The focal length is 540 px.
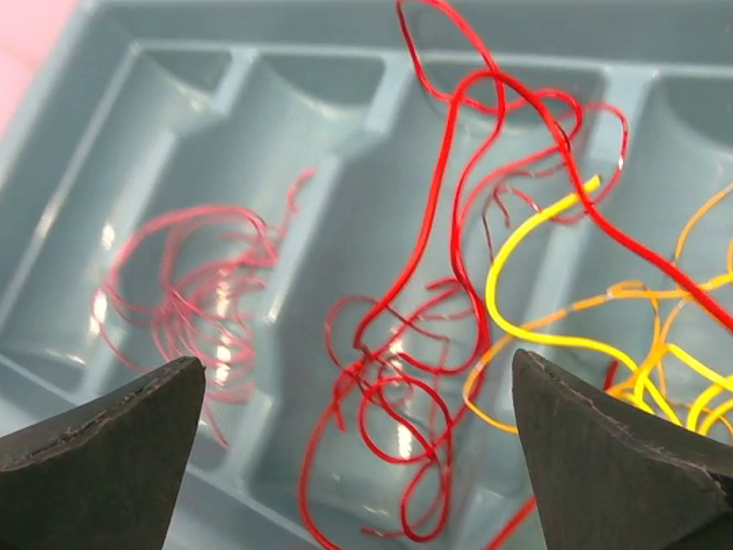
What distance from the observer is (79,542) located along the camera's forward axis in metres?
0.086

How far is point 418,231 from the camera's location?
0.312 meters

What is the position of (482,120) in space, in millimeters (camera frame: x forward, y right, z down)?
(313, 67, -89)

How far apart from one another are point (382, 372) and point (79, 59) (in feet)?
1.039

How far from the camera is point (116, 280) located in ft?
1.022

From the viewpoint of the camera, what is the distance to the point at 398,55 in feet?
0.997

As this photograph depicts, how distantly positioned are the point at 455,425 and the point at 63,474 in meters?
0.203

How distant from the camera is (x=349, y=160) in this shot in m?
0.272

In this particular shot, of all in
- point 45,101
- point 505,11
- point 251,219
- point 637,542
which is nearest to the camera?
point 637,542

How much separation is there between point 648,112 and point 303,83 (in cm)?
21.5

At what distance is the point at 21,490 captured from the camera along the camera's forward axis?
0.072m

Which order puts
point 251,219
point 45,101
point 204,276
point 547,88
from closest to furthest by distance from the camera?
point 547,88
point 251,219
point 204,276
point 45,101

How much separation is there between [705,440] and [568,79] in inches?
8.91

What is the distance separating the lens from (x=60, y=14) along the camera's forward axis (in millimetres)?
470

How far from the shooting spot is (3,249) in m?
0.371

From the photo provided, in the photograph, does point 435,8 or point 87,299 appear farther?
point 87,299

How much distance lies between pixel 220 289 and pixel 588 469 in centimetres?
28.7

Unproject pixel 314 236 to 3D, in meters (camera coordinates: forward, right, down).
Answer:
(0.260, -0.025, -0.018)

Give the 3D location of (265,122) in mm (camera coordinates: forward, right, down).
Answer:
(368, -68, -103)

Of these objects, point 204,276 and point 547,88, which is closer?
point 547,88

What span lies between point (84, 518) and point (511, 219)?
0.828 feet

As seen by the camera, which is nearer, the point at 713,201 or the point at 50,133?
the point at 713,201

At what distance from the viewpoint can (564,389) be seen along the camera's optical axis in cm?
11.0
